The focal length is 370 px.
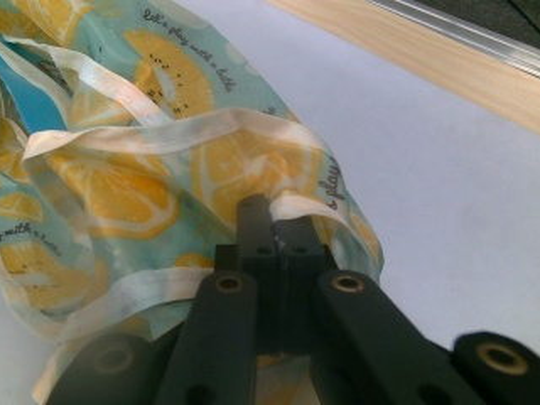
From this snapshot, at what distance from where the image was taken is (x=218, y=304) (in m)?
0.067

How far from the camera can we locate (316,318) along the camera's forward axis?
7.7 cm

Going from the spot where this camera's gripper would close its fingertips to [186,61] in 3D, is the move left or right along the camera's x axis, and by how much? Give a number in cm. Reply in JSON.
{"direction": "left", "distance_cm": 3.4}

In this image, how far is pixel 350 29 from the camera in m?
0.397

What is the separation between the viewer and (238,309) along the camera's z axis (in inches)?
2.58

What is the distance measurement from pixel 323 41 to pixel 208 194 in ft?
1.033

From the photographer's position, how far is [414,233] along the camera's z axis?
32.5cm

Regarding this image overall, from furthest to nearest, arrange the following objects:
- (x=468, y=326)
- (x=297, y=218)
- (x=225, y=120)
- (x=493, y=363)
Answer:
(x=468, y=326) → (x=225, y=120) → (x=297, y=218) → (x=493, y=363)

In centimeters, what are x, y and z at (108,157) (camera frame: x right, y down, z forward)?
(-5.6, -1.5, 12.2)

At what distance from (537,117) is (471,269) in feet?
0.511

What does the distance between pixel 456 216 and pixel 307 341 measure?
0.933 feet

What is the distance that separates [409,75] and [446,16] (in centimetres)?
93.0

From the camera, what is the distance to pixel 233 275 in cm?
7.6

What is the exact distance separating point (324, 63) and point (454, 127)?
0.449 feet

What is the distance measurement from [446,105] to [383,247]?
14.7 cm

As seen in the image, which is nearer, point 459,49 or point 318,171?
point 318,171

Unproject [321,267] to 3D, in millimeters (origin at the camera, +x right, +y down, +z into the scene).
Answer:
(12, 15, 85)

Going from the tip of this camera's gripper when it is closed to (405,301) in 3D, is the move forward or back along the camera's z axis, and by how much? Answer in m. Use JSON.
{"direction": "forward", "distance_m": 0.198}

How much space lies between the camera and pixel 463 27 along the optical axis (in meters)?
1.091

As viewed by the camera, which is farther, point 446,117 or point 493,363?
point 446,117

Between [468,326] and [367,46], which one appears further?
[367,46]

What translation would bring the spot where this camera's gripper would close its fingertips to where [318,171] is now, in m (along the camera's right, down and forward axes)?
(0.019, -0.020, 0.020)

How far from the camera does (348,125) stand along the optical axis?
357 mm

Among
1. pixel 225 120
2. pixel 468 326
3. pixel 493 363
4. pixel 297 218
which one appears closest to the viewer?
pixel 493 363

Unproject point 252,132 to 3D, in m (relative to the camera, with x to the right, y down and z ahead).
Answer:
(-0.007, -0.026, 0.136)

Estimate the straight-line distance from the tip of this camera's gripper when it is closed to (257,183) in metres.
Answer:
0.027

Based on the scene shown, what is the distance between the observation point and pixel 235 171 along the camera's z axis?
134 millimetres
